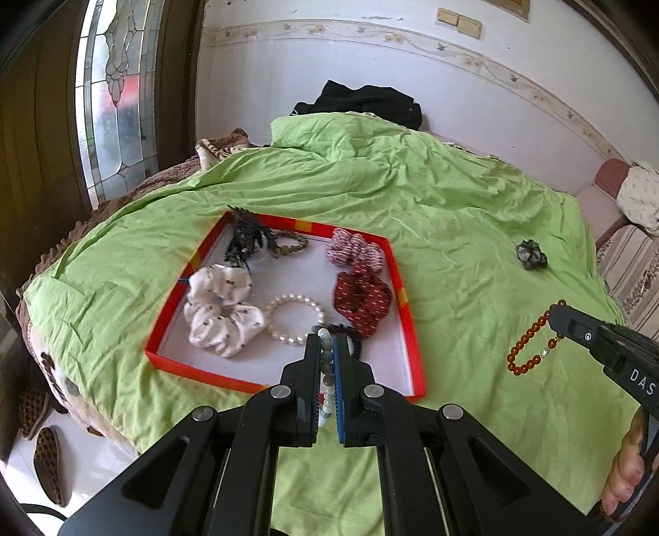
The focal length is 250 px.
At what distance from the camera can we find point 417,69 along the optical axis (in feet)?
2.083

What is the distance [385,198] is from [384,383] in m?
0.467

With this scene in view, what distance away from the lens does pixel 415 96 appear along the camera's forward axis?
708mm

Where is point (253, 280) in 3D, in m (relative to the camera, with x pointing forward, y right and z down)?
(0.303, -0.092, 0.006)

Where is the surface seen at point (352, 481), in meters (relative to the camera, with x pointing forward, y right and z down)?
(0.153, 0.020, 0.166)

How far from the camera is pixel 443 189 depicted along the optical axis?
0.584m

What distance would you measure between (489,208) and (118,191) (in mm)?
1239

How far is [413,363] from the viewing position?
24.4 centimetres

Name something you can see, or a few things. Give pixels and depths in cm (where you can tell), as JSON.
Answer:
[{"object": "pale bead bracelet", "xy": [327, 363]}, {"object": "red tray", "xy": [411, 330], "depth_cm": 26.8}]

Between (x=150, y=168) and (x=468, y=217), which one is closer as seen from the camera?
(x=468, y=217)

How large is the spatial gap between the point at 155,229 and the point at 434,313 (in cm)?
44.1

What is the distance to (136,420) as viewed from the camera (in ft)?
0.495

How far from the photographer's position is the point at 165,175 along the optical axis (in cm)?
52.6

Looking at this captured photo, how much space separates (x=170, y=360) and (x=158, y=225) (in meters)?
0.258

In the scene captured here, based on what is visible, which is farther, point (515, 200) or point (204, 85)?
point (204, 85)

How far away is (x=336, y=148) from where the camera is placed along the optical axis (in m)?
0.632

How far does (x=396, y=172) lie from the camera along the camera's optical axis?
23.94 inches

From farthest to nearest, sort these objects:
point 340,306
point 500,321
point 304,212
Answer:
point 304,212 > point 500,321 > point 340,306
